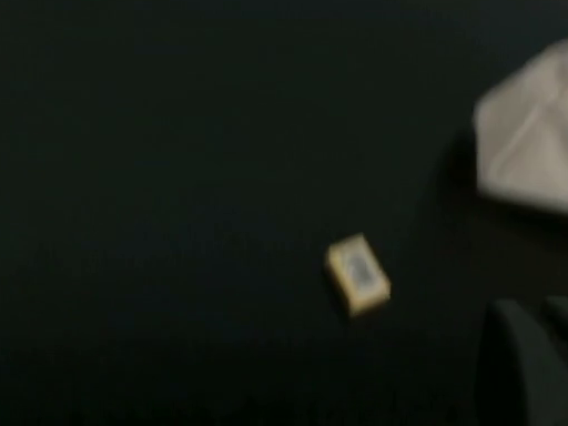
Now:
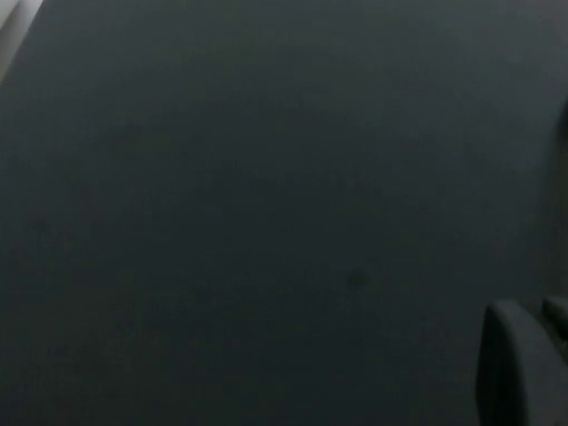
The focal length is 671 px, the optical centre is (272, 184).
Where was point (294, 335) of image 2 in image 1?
out of view
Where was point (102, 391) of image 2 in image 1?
out of view
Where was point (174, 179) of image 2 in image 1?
[17, 333]
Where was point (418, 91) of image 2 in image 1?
[294, 165]
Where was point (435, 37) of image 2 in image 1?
[322, 71]
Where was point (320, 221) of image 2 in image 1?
[171, 379]
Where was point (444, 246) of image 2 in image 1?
[293, 400]
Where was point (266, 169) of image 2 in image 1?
[120, 306]
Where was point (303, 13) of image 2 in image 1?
[176, 40]
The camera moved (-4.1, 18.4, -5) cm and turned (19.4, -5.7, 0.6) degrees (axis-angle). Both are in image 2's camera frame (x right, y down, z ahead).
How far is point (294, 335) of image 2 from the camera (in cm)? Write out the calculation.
Same point in image 1: out of view, so can't triangulate
Estimated depth ~ 28.2 cm
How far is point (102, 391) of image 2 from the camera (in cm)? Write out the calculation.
Same point in image 1: out of view, so can't triangulate
Estimated depth ~ 25.5 cm
